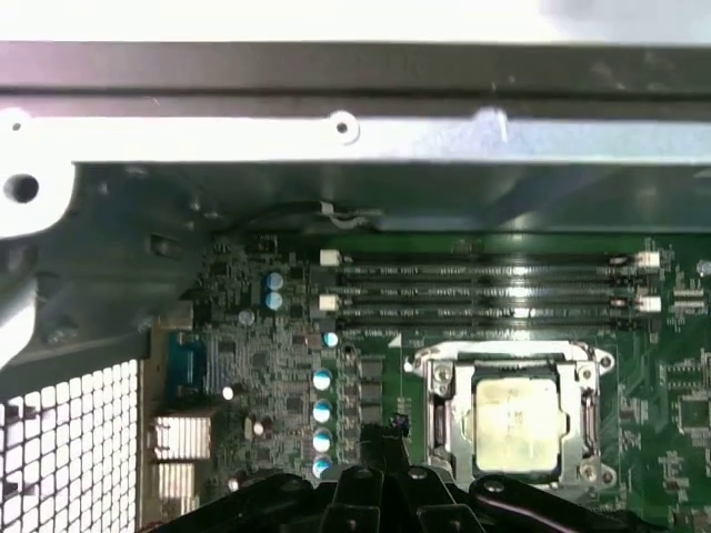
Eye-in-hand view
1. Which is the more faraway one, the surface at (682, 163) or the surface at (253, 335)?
the surface at (253, 335)
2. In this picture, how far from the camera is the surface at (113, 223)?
4.2 inches
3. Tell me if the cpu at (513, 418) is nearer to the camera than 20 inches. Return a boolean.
true
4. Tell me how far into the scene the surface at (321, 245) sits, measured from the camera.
8.6 inches
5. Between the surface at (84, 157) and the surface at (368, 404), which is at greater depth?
the surface at (368, 404)
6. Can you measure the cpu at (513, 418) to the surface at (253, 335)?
5.1 inches
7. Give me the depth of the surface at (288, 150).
2.7 inches
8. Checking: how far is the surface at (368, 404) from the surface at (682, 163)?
6.6 inches
